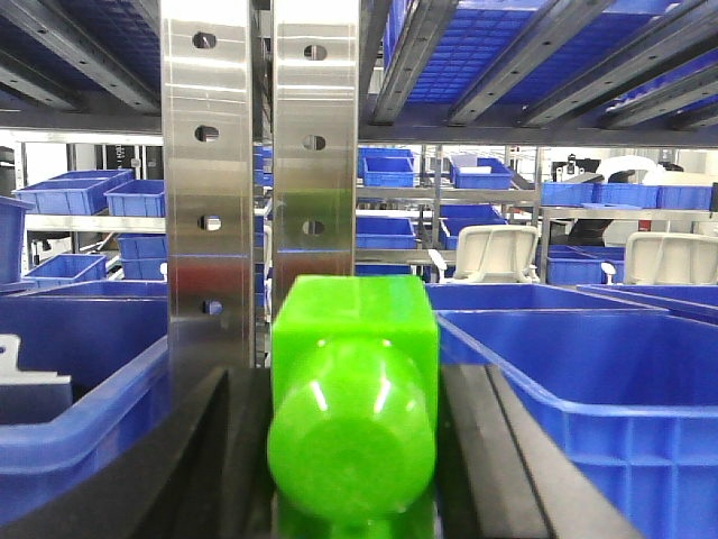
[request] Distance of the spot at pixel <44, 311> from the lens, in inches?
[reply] About 27.5 in
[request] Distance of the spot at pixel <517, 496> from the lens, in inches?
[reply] About 3.0 in
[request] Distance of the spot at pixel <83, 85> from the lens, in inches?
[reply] About 35.4 in
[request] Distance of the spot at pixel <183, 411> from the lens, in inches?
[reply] About 3.9 in
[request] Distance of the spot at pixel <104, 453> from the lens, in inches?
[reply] About 10.6 in
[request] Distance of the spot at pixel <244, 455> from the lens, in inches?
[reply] About 3.9 in
